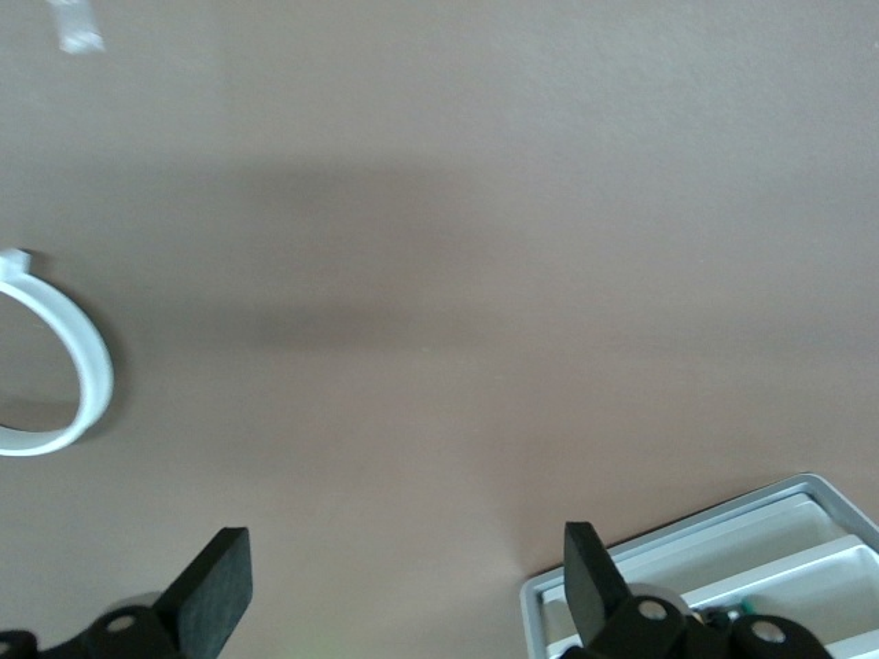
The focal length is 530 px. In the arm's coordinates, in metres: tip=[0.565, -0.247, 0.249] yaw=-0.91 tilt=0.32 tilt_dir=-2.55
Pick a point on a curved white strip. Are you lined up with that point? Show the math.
Curved white strip: pixel (87, 349)
Going straight down, the gripper lands at: (436, 282)
Error right in the picture ≈ -0.274 m
Error up in the picture ≈ -0.046 m
Picture right, in the arm's axes = (cos(yaw), sin(yaw)) = (cos(-0.91), sin(-0.91)) = (0.614, -0.790)
Picture up, in the arm's axes = (-sin(yaw), cos(yaw)) = (0.790, 0.614)
Move = error right * picture right + error up * picture up = -0.274 * (0.614, -0.790) + (-0.046) * (0.790, 0.614) = (-0.205, 0.188) m
Goal = tip + move = (0.565, -0.247) + (-0.205, 0.188) = (0.360, -0.059) m
Distance to move = sqrt((-0.205)^2 + 0.188^2) = 0.278 m
Lined up (within 0.02 m)? 0.278 >= 0.02, so no
